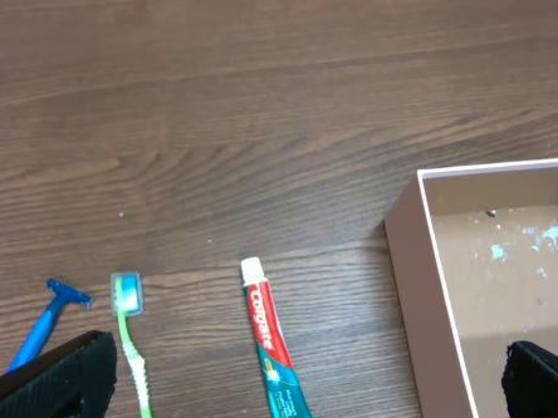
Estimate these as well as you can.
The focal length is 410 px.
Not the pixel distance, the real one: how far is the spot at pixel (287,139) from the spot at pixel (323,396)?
240 mm
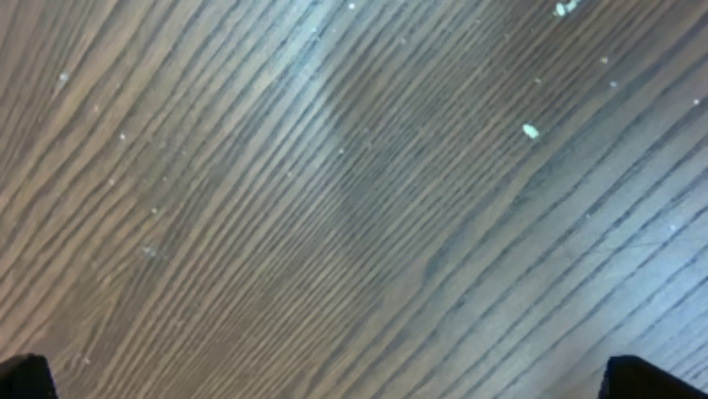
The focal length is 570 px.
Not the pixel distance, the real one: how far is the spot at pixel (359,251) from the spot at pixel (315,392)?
78 mm
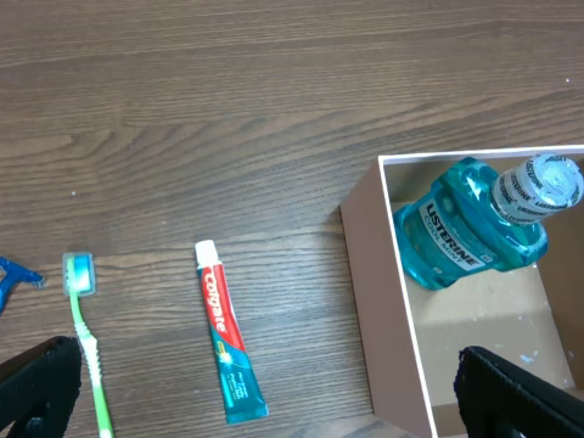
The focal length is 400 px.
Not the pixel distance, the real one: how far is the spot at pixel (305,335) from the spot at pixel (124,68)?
314 mm
